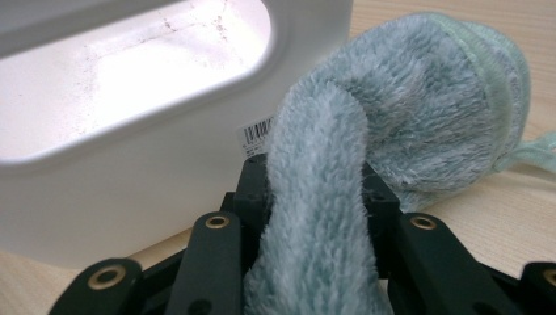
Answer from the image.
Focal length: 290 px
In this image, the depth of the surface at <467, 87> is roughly 0.084 m.
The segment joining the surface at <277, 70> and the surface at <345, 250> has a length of 0.058 m.
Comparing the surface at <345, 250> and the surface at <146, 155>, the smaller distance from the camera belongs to the surface at <345, 250>.
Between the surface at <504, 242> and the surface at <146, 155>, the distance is 0.162 m.
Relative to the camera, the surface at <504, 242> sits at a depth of 0.134 m.
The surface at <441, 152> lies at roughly 0.094 m from the camera.
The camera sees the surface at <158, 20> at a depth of 0.304 m.
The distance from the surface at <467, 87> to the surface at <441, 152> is 0.022 m.
